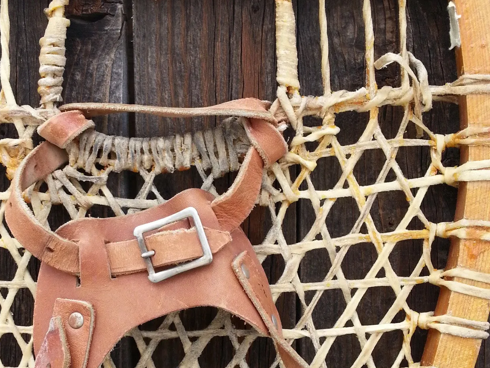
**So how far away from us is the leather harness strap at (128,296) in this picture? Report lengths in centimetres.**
38 centimetres

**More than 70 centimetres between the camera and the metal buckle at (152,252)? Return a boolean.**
False

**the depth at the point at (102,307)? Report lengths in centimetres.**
38 centimetres

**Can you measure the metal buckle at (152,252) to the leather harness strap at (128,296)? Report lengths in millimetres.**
27 millimetres

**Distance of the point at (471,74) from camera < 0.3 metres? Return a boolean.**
False

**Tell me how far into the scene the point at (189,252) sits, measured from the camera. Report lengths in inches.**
15 inches

